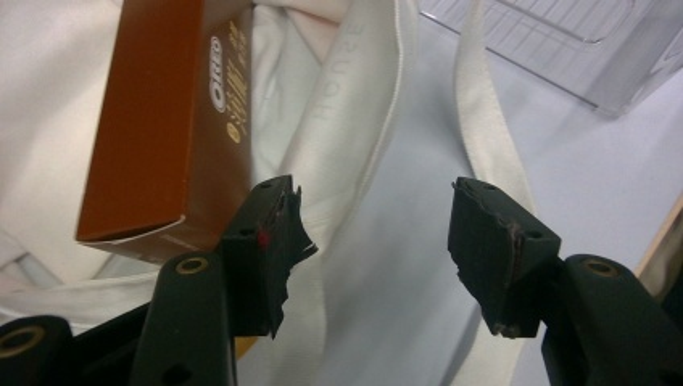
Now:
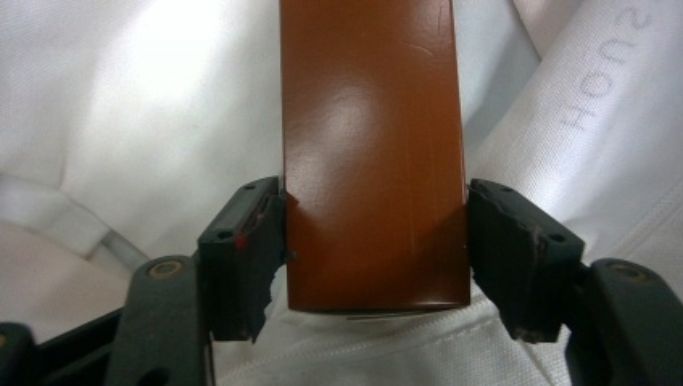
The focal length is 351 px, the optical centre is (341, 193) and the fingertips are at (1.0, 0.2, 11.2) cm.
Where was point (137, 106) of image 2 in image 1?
[60, 164]
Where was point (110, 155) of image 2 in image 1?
[35, 195]
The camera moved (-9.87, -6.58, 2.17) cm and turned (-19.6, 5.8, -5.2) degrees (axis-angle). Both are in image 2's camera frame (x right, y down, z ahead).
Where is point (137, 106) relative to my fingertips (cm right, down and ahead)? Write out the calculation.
Same point in image 1: (60, 164)
Lens distortion: small
Without the rotation = (60, 164) rotated by (19.6, -5.8, 5.2) degrees = (-31, -10)
Parallax in x = -31 - 137 = -168 px
Pixels from centre = -31 - 341 = -372 px
Depth = (focal length * move right - pixels from centre * move ahead) / parallax = (351 * (-9.87) - (-372) * 2.17) / (-168) = (-3464.37 - (-807.24)) / (-168) = -2657.13 / (-168) = 15.8 cm
Right of the camera = (x - centre x) * depth / focal length = (137 - 341) * 15.8 / 351 = -9.2 cm
Down from the camera = (y - centre y) * depth / focal length = (106 - 193) * 15.8 / 351 = -3.9 cm
Offset = (right, down, depth) - fingertips = (-9.2, -3.9, 15.8) - (1.0, 0.2, 11.2) = (-10.2, -4.1, 4.6) cm
Would closing now pinch that exact spot? no
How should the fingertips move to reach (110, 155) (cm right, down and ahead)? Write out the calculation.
Same point in image 1: (35, 195)
Lens distortion: small
Without the rotation = (35, 195) rotated by (19.6, -5.8, 5.2) degrees = (-55, 27)
Parallax in x = -55 - 110 = -165 px
Pixels from centre = -55 - 341 = -396 px
Depth = (focal length * move right - pixels from centre * move ahead) / parallax = (351 * (-9.87) - (-396) * 2.17) / (-165) = (-3464.37 - (-859.32)) / (-165) = -2605.05 / (-165) = 15.8 cm
Right of the camera = (x - centre x) * depth / focal length = (110 - 341) * 15.8 / 351 = -10.4 cm
Down from the camera = (y - centre y) * depth / focal length = (155 - 193) * 15.8 / 351 = -1.7 cm
Offset = (right, down, depth) - fingertips = (-10.4, -1.7, 15.8) - (1.0, 0.2, 11.2) = (-11.4, -1.9, 4.6) cm
Would closing now pinch that exact spot? no
